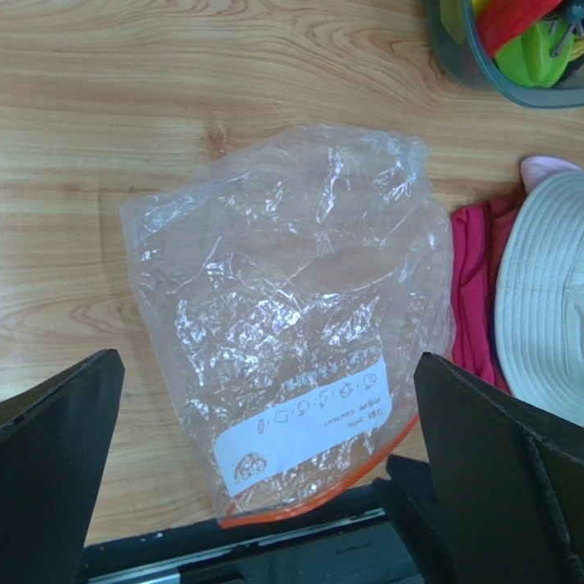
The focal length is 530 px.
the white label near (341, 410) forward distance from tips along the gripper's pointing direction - 10.6cm
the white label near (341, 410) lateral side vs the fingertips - Right
